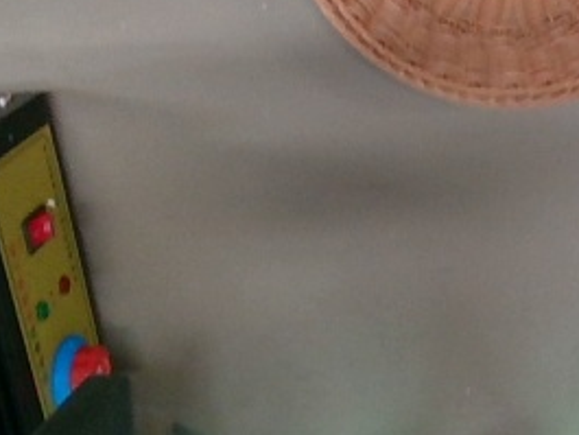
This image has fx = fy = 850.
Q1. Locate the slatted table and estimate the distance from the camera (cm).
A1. not in frame

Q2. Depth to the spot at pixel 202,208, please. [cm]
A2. 68.1

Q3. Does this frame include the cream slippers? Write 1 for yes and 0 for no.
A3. 0

